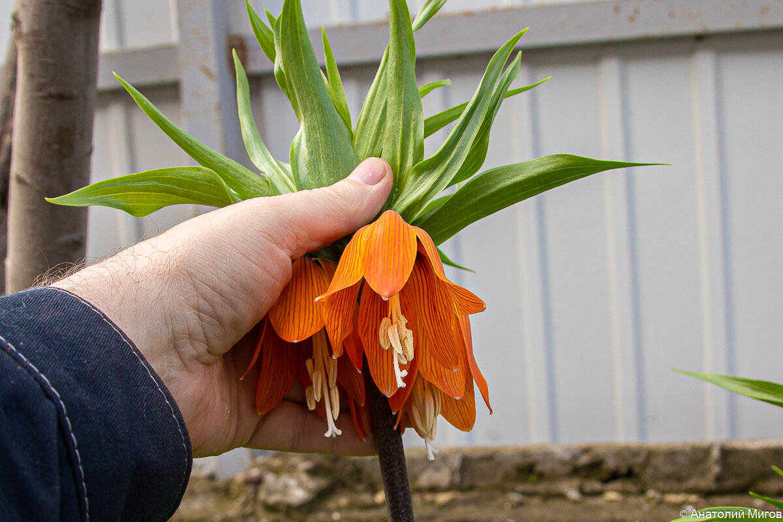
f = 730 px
Q: Need the farther of the green leaf at (508,189) and the point at (222,325) from the camera.
A: My answer is the point at (222,325).
Q: Need depth of the orange petal at (432,314) from the camera. In metres, please.
A: Maybe 0.251 meters.
Q: What is the distance between the camera and the point at (102,385)? In metres, please.
A: About 0.245 meters.
Q: Tell me the distance from the viewpoint to the point at (398,51). In metres, please.
A: It's about 0.262 meters away.
Q: Estimate how far from the lens the point at (521,182) is. In metres, please.
A: That's 0.261 meters.
